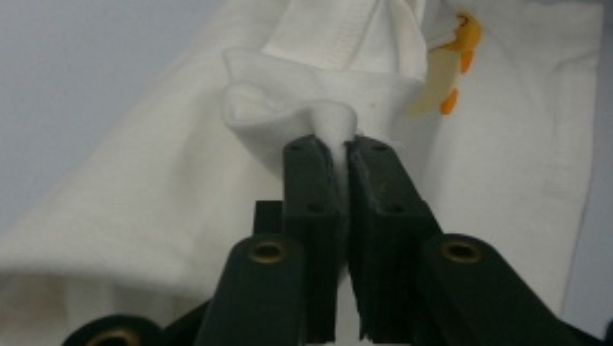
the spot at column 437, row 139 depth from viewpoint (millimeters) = 221
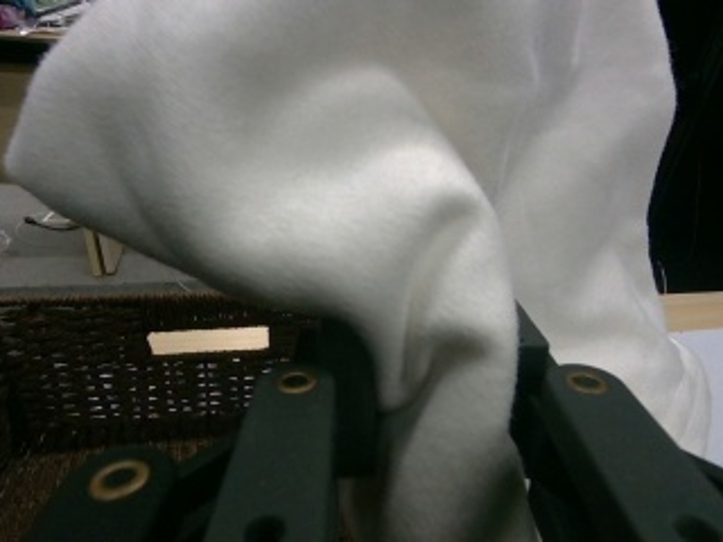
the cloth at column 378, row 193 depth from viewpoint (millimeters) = 74
